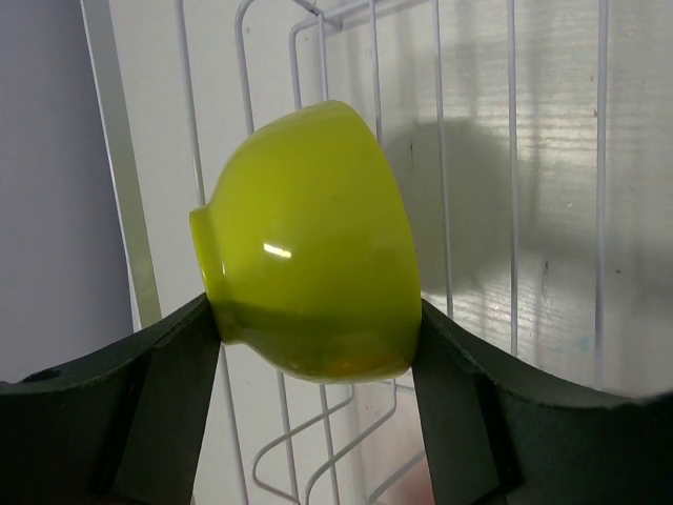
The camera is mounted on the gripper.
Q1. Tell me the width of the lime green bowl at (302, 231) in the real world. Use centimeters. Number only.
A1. 6

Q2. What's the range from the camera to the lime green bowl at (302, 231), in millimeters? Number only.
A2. 110

